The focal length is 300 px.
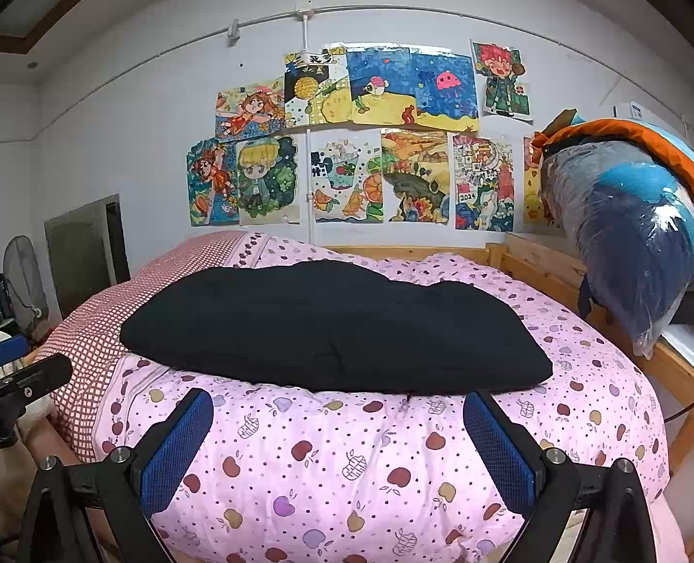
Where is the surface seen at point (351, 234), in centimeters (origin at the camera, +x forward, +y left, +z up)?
(114.8, -1.9, 18.2)

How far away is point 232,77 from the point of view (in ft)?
3.258

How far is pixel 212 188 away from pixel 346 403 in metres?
1.156

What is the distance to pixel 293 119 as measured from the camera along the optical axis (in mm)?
1027

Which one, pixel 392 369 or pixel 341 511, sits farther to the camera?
pixel 392 369

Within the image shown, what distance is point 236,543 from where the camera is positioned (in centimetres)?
17.0

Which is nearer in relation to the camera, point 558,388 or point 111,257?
point 558,388

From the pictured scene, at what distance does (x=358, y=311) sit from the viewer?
31.4cm

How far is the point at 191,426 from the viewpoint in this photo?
82 millimetres

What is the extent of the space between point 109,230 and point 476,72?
1853 millimetres

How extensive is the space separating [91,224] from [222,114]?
3.038 feet

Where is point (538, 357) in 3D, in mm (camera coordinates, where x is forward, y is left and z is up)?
(274, -213, -79)

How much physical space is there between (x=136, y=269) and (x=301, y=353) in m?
1.456

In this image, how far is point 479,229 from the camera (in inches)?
43.33

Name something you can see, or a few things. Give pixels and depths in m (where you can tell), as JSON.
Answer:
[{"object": "wooden-framed bed", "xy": [542, 264], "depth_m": 0.763}, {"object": "dark doorway", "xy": [85, 249], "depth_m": 1.187}, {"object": "standing fan", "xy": [24, 278]}, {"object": "orange-trimmed cover", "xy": [635, 130]}]

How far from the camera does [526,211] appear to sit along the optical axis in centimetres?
105.9

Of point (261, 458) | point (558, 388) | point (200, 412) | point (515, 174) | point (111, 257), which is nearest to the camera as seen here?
point (200, 412)

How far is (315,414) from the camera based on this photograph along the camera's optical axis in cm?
25.3
